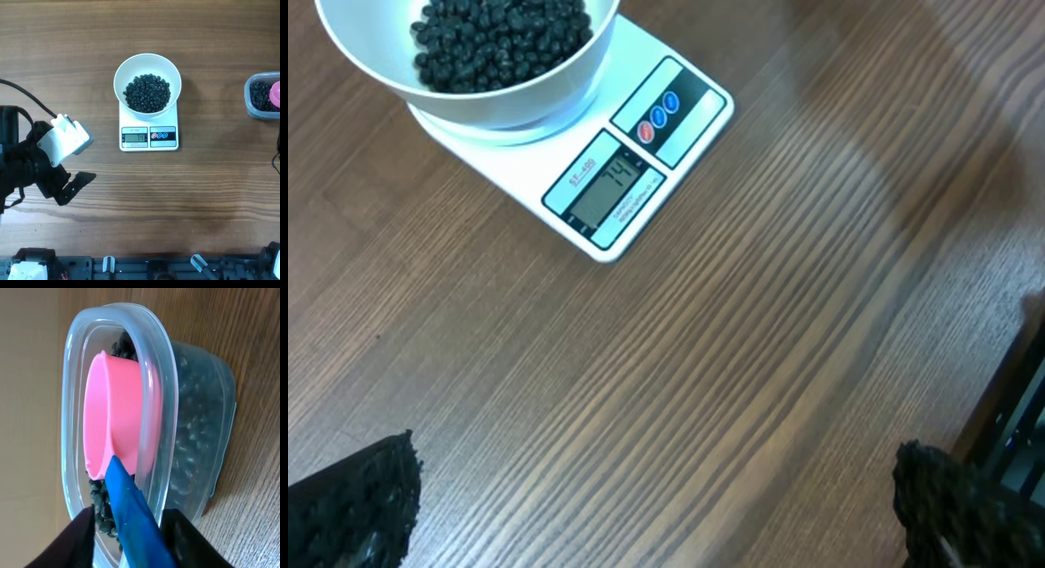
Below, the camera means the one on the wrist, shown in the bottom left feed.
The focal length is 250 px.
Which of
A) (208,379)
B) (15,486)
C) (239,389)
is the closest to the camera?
(208,379)

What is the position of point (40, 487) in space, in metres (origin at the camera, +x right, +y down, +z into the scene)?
(-0.217, 0.130, 0.543)

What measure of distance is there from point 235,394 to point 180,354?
0.047 meters

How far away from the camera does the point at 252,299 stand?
5.46 inches

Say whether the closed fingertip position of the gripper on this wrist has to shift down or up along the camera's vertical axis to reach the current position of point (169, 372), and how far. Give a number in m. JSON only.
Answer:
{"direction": "up", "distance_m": 0.056}

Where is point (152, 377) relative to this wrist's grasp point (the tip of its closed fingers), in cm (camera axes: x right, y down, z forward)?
(0.8, -5.4, 0.2)

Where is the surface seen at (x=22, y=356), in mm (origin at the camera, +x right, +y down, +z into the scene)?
(-204, -125, 430)

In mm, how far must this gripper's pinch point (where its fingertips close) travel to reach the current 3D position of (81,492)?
128

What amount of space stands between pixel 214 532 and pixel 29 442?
42.0 centimetres

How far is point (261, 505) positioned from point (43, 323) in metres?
0.432

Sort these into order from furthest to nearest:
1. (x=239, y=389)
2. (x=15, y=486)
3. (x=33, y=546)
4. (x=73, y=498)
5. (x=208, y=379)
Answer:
(x=33, y=546) > (x=15, y=486) > (x=73, y=498) > (x=239, y=389) > (x=208, y=379)

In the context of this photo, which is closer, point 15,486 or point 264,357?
point 264,357

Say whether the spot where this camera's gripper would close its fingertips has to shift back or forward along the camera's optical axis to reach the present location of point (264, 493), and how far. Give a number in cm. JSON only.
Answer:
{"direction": "forward", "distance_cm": 4.7}

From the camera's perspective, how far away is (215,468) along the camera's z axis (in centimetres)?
15.5

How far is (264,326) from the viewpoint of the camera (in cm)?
13.5

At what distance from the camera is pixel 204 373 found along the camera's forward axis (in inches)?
5.05

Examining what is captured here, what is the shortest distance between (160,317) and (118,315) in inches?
4.12

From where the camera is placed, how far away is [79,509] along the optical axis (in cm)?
20.5

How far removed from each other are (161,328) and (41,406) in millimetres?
424

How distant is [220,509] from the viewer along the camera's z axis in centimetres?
16.9

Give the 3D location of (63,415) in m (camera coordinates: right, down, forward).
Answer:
(-0.060, -0.010, 0.196)

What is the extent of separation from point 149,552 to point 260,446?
0.320 ft

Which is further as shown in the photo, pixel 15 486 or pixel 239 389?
pixel 15 486

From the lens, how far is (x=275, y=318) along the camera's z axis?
5.09 inches

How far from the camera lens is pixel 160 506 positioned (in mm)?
112

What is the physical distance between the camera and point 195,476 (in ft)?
0.472
